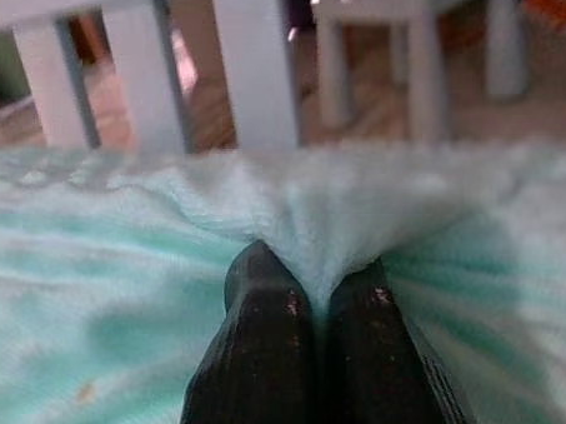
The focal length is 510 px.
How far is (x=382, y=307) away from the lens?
72mm

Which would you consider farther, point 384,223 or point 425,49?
point 425,49

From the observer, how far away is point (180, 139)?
15.45 inches

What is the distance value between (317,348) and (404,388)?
0.016 metres

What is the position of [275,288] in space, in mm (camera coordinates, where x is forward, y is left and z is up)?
(74, 1, -11)

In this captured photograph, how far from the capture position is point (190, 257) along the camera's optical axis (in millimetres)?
111

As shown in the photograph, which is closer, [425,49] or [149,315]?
[149,315]

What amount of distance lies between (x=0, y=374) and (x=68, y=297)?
0.022 m

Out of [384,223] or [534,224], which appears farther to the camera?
[534,224]

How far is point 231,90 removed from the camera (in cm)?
35.5

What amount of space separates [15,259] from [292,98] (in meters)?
0.246

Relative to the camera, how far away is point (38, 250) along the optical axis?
0.141 metres

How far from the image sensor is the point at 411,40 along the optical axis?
0.911 meters

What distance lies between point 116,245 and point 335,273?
0.220 ft

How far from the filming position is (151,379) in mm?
98

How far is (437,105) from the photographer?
0.956 m

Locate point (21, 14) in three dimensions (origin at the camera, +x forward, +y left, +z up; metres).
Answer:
(0.384, 0.200, 0.151)
